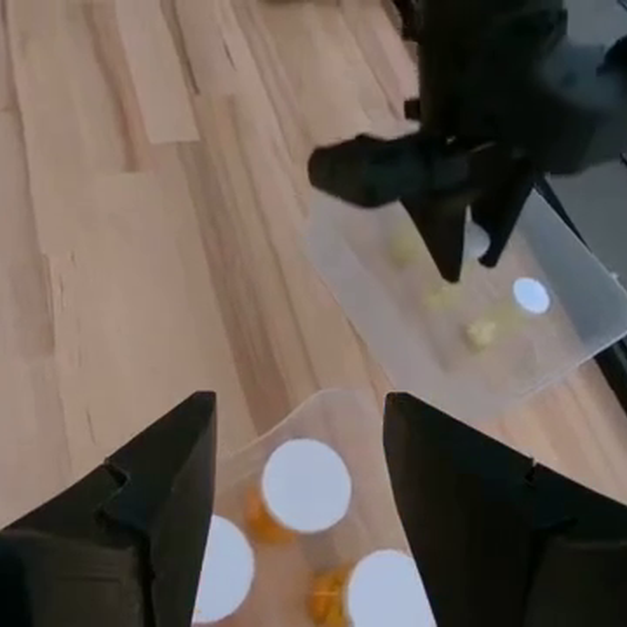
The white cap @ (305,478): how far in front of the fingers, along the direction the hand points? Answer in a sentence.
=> The forward offset of the white cap @ (305,478) from the gripper's fingertips along the approach axis is 134 mm.
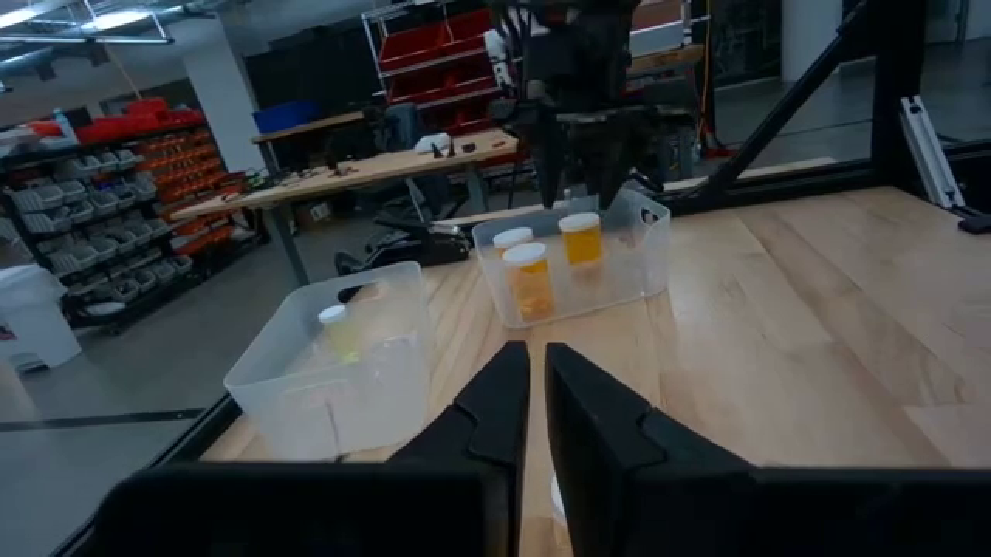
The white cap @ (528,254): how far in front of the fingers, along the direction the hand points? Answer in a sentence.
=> The forward offset of the white cap @ (528,254) from the gripper's fingertips along the approach axis is 391 mm.
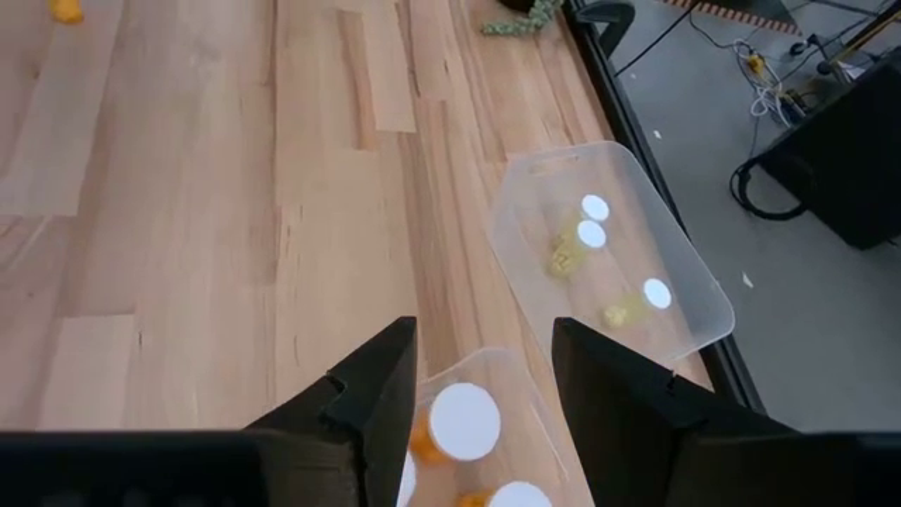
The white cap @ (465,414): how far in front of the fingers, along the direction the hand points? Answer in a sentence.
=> The forward offset of the white cap @ (465,414) from the gripper's fingertips along the approach axis is 129 mm.
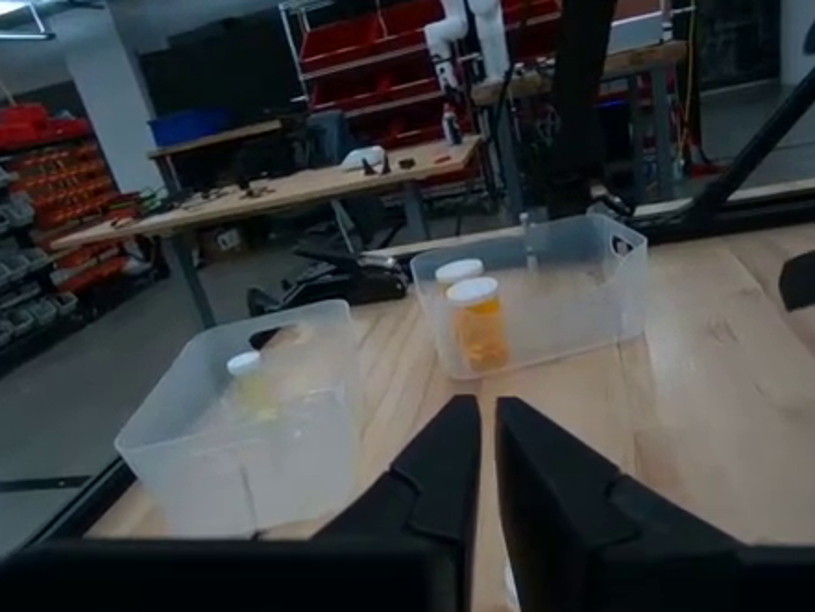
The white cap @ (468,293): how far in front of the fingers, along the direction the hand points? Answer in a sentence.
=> The forward offset of the white cap @ (468,293) from the gripper's fingertips along the approach axis is 390 mm.
